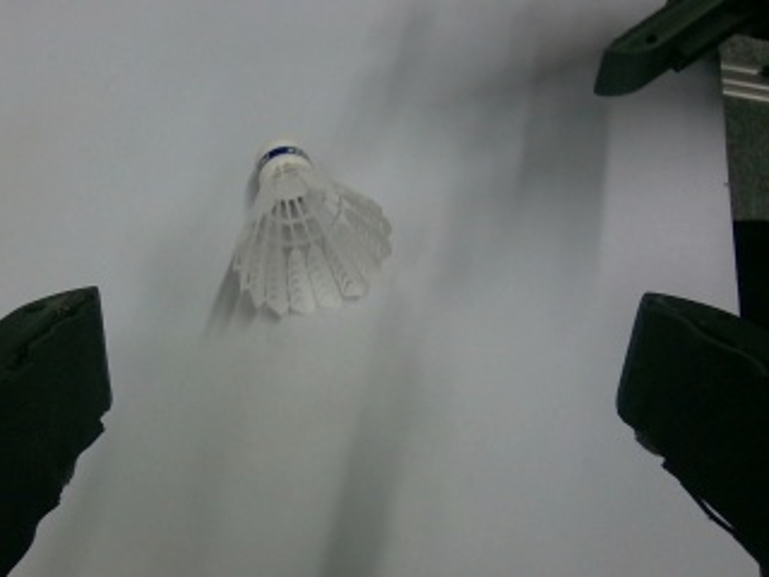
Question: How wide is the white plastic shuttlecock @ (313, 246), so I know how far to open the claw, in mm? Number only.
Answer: 68

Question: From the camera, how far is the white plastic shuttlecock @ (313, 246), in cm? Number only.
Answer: 24.2

